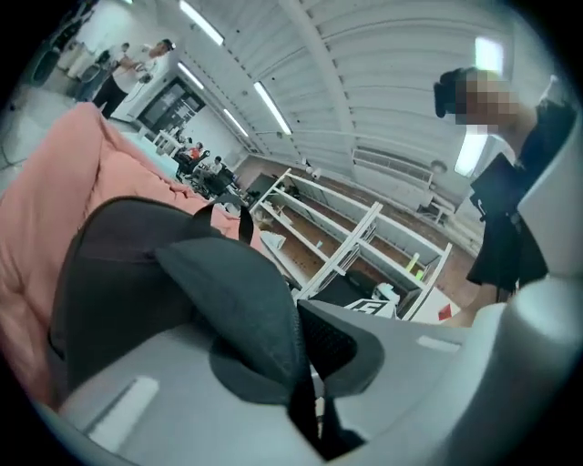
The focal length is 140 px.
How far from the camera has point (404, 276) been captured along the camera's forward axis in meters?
1.199

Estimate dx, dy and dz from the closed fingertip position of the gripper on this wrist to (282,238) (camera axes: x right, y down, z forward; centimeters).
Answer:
(-15.2, 6.6, 216.5)

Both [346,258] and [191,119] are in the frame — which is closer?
[346,258]

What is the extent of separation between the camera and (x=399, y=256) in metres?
1.763

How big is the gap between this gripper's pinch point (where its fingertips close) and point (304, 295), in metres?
1.657

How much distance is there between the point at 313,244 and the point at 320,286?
874 mm

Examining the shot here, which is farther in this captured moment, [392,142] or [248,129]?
[248,129]

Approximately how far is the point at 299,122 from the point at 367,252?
9.983 ft

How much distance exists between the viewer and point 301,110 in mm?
2269

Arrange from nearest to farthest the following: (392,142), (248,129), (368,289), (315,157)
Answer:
(368,289)
(392,142)
(315,157)
(248,129)

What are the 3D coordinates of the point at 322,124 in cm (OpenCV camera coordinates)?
(61.7, -210.0, 226.2)

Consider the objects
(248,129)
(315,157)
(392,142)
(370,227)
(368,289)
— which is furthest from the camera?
(248,129)

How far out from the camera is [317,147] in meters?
3.053

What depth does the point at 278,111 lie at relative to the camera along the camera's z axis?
2187 millimetres

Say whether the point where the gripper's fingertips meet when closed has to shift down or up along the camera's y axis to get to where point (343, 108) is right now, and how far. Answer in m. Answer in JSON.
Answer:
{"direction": "up", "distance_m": 1.872}

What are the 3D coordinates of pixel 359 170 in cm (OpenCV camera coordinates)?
(122.6, -109.1, 221.7)

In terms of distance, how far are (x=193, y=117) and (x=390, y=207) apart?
277.50 inches

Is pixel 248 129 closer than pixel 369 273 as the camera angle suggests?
No

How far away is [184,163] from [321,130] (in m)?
3.468

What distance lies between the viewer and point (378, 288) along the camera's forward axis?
1296mm

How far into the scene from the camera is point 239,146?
5.083 meters

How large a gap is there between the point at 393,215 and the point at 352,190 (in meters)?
0.993

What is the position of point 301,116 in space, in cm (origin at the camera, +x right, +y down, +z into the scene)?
(20.5, -245.5, 242.1)

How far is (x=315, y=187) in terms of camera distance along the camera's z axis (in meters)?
2.399

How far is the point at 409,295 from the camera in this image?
53.14 inches

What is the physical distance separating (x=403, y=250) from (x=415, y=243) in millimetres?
475

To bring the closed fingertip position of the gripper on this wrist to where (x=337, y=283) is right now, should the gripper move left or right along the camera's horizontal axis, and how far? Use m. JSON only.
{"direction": "right", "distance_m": 0.456}
